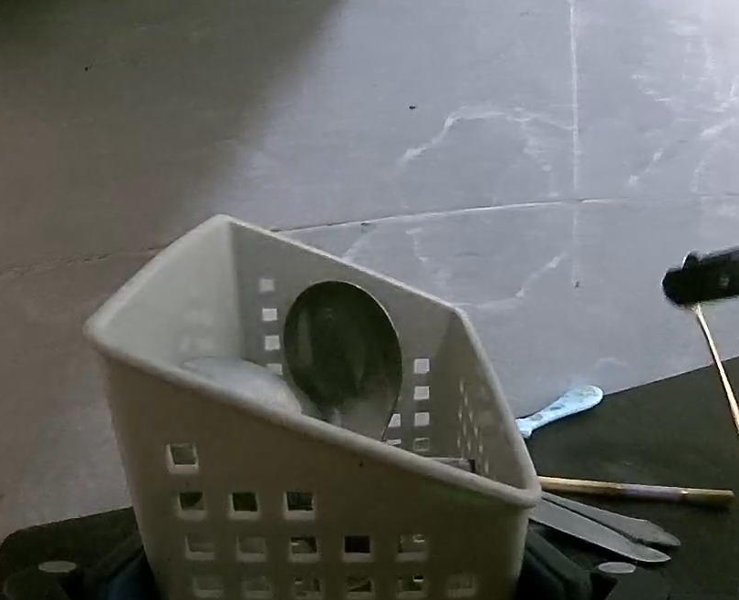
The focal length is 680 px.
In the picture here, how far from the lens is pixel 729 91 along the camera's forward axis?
0.45 meters

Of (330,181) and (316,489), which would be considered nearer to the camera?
(316,489)

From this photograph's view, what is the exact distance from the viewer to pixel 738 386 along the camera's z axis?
0.47 meters

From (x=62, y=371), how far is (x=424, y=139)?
23.2cm

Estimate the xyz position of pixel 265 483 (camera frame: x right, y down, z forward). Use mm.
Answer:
(-16, 29, 103)

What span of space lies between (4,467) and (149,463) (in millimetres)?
281

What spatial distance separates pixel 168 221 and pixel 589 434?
0.28 m

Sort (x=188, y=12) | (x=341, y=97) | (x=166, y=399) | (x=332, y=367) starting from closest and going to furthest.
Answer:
1. (x=166, y=399)
2. (x=332, y=367)
3. (x=188, y=12)
4. (x=341, y=97)

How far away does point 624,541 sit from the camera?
0.988 feet

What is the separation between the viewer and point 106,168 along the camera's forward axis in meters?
0.31

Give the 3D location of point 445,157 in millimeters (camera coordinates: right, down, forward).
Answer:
(43, -81, 378)

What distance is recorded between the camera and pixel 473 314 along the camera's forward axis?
412 millimetres

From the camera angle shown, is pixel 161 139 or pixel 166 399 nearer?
pixel 166 399

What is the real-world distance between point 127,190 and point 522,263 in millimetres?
237

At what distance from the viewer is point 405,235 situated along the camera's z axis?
1.252 feet

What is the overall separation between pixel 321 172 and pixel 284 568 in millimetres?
270

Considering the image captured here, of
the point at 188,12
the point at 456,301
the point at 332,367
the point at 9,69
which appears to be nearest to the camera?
the point at 332,367

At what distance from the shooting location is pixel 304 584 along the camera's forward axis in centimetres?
10.9

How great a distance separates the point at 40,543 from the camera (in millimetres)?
322

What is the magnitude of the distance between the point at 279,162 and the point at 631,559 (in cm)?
26.3

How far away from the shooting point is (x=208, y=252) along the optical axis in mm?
189

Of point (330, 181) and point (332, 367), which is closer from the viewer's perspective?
point (332, 367)

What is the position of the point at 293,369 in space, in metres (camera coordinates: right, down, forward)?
(-0.023, 0.021, 0.204)
